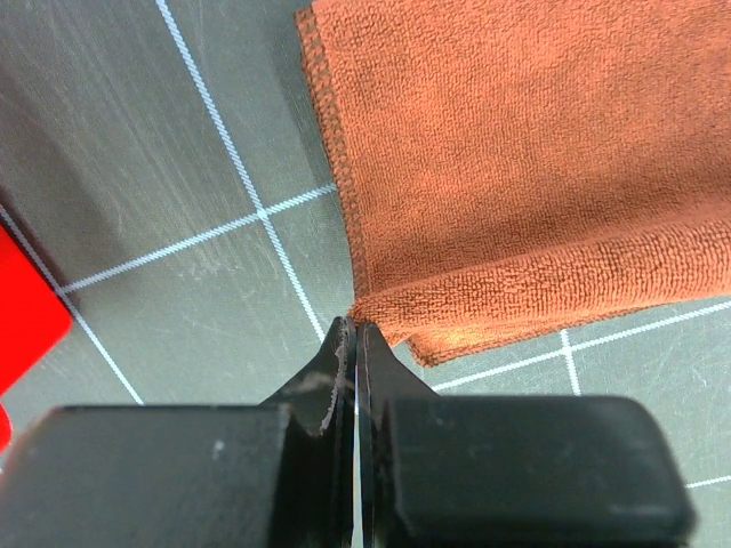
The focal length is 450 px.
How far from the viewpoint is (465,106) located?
16.0 cm

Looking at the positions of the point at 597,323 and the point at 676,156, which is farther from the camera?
the point at 597,323

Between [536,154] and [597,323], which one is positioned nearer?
[536,154]

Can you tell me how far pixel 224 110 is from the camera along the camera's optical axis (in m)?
0.168

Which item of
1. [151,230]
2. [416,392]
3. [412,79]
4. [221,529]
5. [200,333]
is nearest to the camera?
[221,529]

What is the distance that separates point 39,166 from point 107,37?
0.061 meters

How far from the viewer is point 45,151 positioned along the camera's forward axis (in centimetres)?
17.7

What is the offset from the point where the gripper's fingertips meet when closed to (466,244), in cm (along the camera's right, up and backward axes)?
(4.2, 3.0, -2.5)

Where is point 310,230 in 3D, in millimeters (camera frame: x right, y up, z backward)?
(-23, 19, -186)

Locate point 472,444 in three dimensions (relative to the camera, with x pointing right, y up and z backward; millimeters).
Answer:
(8, -12, -32)

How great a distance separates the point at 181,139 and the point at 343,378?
128 mm

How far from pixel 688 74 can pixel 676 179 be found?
0.117 feet

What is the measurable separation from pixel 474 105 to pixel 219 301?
134mm

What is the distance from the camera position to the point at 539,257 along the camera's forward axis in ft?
0.489

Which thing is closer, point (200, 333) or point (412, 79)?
point (412, 79)

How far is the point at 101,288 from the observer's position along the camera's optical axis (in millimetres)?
201

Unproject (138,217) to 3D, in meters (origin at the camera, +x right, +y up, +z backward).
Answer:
(-0.096, 0.025, -0.187)

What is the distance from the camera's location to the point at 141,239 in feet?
0.626

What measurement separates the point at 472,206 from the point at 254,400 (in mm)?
141

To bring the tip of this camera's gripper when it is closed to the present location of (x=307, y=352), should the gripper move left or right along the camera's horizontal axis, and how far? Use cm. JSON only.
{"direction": "left", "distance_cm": 2.4}

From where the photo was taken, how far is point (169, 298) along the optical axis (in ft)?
0.663

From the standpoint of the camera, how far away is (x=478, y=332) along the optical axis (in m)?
0.186

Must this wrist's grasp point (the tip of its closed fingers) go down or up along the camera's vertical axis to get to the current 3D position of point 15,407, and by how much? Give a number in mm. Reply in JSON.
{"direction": "down", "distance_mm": 50}

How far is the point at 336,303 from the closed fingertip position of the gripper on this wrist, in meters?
0.052

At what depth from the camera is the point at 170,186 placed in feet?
0.594

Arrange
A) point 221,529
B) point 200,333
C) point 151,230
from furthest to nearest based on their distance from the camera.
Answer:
point 200,333, point 151,230, point 221,529
